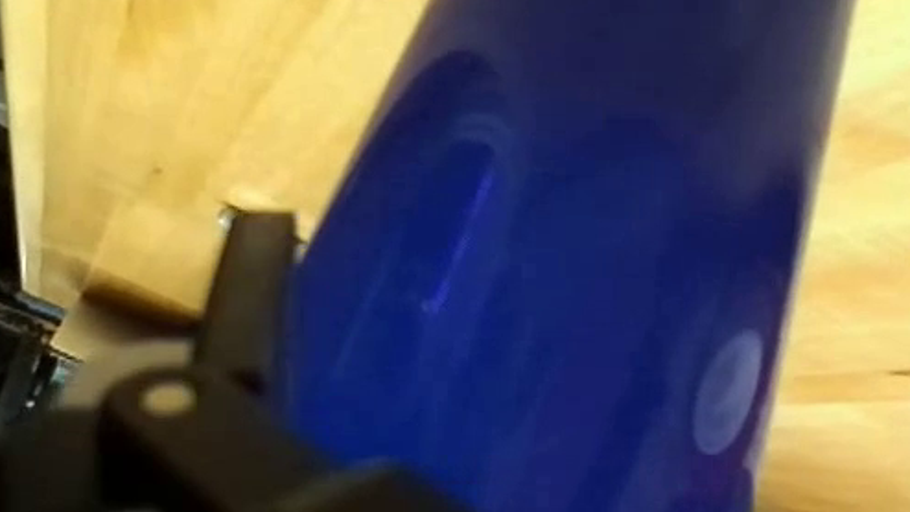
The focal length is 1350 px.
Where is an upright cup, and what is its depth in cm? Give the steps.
Position in the image: (603, 188)
Edges: (370, 129), (805, 216)
Apparent size = sqrt((805 - 370)^2 + (216 - 129)^2) = 444 px
Physical size ≈ 6.5 cm
Distance = focal length * physical size / apparent size = 1350 * 6.5 / 444 = 19.8 cm
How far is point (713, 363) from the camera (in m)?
0.179
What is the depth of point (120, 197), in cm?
72.1
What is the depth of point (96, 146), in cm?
62.6
